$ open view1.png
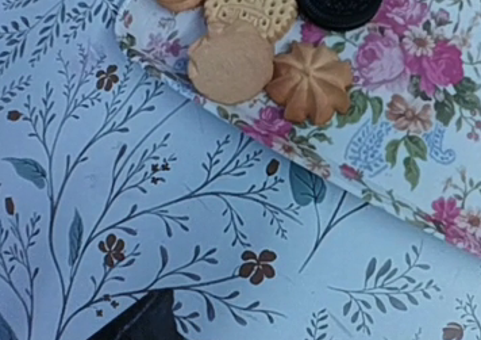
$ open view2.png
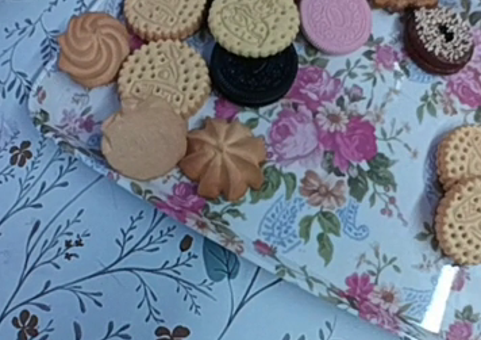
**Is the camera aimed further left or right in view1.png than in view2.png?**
left

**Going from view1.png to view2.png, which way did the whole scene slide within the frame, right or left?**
left

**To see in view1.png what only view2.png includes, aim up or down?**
up

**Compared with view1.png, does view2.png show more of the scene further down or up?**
up

